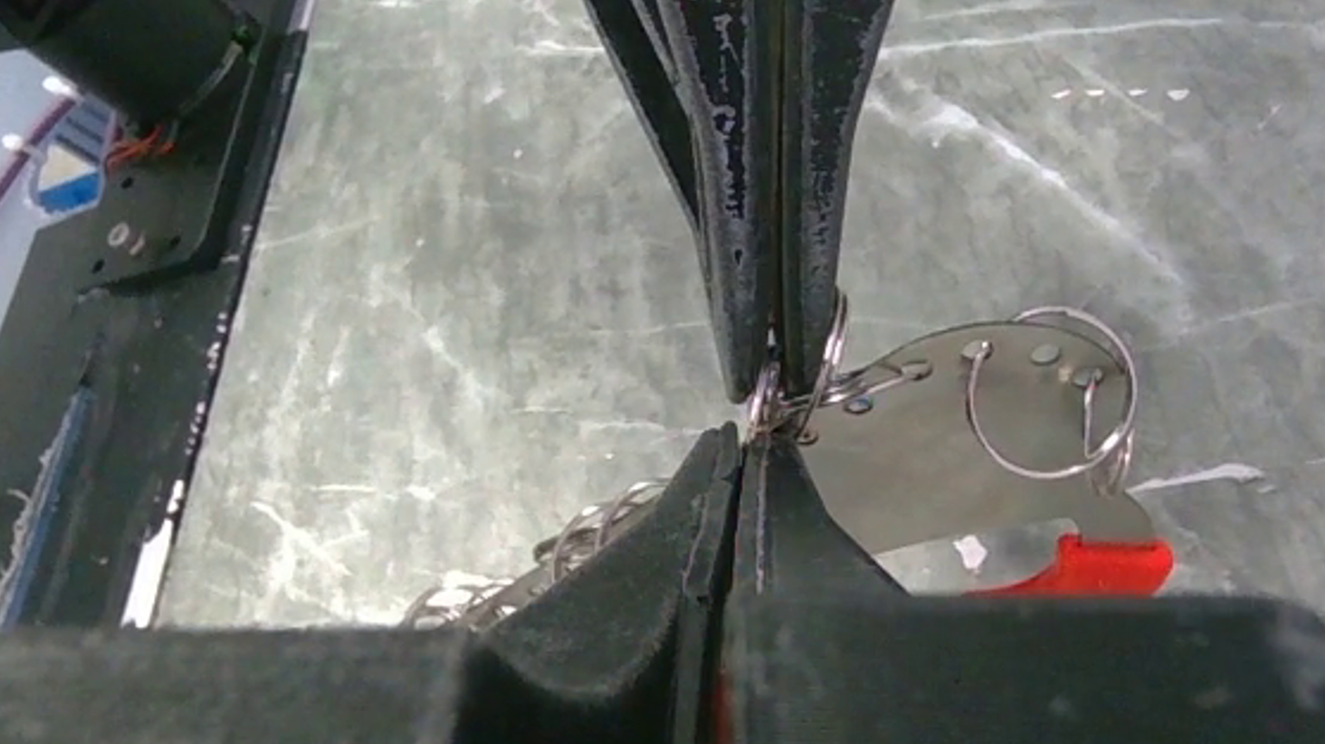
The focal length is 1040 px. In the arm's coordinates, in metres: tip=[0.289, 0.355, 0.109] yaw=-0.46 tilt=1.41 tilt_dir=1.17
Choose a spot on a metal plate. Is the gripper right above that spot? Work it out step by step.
Metal plate: pixel (917, 488)
Where the gripper would land: (924, 619)
Offset right in the image: about 0.006 m
Offset up in the image: about 0.020 m
Image right, in the arm's axes = (cos(yaw), sin(yaw)) = (cos(-0.46), sin(-0.46)) = (0.896, -0.444)
Image up, in the arm's axes = (-sin(yaw), cos(yaw)) = (0.444, 0.896)
Move = offset right * image right + offset up * image up = 0.006 * (0.896, -0.444) + 0.020 * (0.444, 0.896) = (0.014, 0.015) m
Target = tip + move = (0.289, 0.355) + (0.014, 0.015) = (0.303, 0.370) m
Distance to move = sqrt(0.014^2 + 0.015^2) = 0.021 m
Lined up (within 0.02 m)? 0.021 >= 0.02, so no
